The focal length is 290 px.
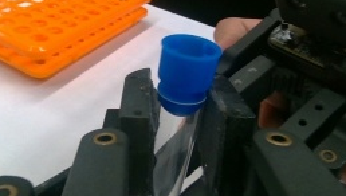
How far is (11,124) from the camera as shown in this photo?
0.24 m

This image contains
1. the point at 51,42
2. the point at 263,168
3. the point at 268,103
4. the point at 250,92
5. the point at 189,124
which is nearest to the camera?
the point at 263,168

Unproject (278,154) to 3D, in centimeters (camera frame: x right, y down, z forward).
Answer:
(2.3, 1.3, 6.8)

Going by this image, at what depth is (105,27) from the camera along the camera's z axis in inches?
14.89

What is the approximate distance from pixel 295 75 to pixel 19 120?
0.23m

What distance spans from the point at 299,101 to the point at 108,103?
0.20 m

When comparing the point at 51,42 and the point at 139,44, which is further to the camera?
the point at 139,44

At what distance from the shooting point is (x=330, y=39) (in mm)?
141

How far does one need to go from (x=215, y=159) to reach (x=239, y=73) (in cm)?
7.5

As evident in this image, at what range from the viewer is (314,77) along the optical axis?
140mm

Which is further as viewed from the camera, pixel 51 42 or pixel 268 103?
pixel 51 42

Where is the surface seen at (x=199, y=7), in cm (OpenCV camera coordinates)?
(9.3, -33.2, 107.1)

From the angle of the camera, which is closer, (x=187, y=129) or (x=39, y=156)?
(x=187, y=129)

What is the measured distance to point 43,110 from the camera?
266 millimetres

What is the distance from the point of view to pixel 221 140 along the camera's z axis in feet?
0.26

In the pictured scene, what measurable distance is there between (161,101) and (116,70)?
0.27m

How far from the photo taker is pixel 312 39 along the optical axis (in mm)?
147

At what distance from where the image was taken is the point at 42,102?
0.27 meters

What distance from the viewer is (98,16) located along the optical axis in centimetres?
33.8

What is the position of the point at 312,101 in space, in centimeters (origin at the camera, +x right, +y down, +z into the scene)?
(5.6, 0.1, 12.3)

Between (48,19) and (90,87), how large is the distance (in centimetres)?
8.9

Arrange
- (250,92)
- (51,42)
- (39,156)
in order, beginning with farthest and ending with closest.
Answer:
(51,42) > (39,156) > (250,92)

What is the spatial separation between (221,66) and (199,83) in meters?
0.07
